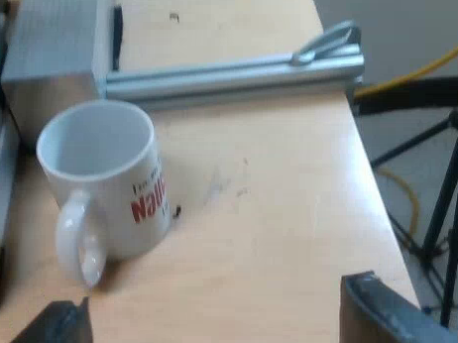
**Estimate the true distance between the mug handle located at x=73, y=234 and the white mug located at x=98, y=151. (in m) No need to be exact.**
0.11

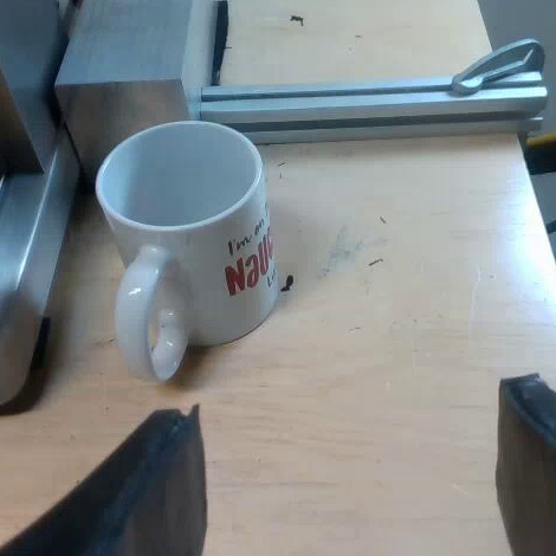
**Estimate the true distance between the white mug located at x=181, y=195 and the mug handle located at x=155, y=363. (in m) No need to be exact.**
0.10

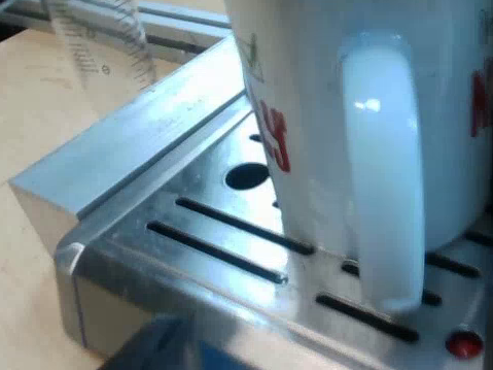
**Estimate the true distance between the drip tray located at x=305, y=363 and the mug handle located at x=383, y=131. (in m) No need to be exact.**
0.08

